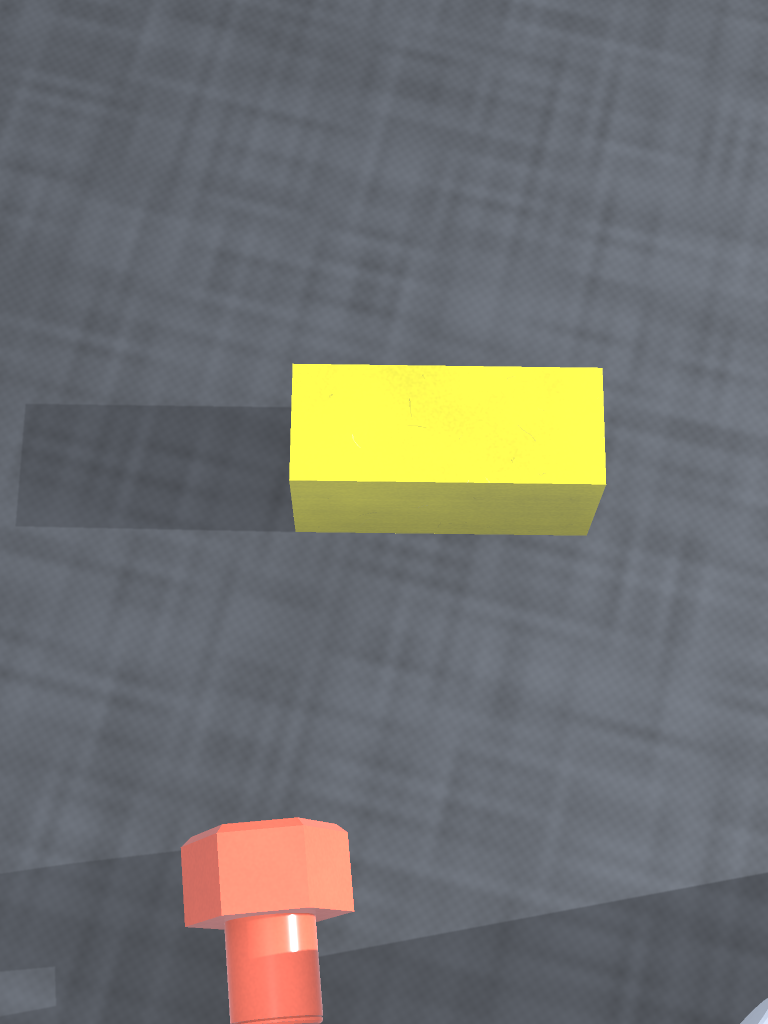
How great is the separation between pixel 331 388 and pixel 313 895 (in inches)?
4.34

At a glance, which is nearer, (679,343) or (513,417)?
(513,417)

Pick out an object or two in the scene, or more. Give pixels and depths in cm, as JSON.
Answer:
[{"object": "block", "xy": [446, 449], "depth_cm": 38.5}]

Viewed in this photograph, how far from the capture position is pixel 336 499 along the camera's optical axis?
0.394 m

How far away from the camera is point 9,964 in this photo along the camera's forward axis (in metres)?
0.384

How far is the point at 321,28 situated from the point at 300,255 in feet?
0.218

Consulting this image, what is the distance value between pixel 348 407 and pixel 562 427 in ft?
0.156

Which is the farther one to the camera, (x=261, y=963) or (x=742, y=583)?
(x=742, y=583)

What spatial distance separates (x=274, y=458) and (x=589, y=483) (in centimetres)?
8.2

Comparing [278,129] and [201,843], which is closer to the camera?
[201,843]

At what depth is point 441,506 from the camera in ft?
1.305

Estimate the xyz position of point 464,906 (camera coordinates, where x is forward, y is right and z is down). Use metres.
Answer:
(0.389, 0.018, 0.087)

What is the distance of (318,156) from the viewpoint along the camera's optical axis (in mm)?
449

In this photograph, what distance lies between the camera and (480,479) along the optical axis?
38.3cm

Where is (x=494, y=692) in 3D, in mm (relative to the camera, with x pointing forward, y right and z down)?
(404, 25, 42)

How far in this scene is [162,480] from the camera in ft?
1.379

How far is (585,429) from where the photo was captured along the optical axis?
38.7 cm

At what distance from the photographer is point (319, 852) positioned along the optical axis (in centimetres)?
36.6
